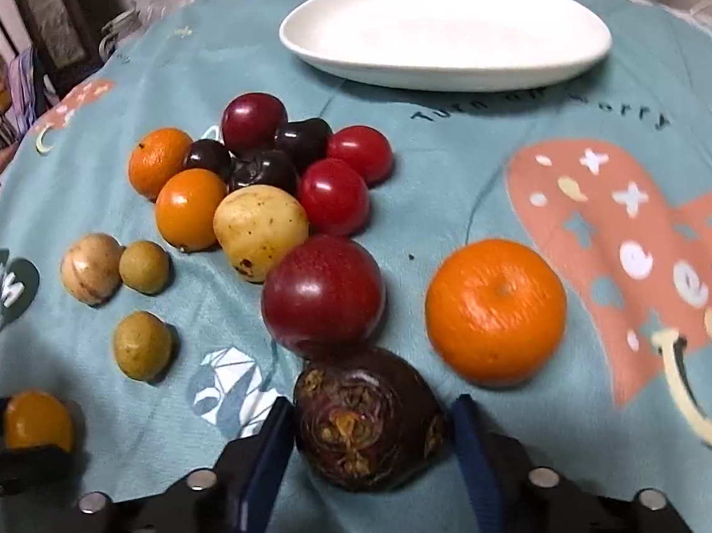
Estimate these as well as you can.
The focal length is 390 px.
**Question:** What's the grasp width for the dark purple fruit in inches?
**Answer:** About 1.7 inches.

**Question:** Any idea how wide the red plum is in inches?
**Answer:** Close to 1.6 inches.

**Question:** What's the distance from my viewpoint to the dark purple fruit in inches?
**Answer:** Roughly 4.1 inches.

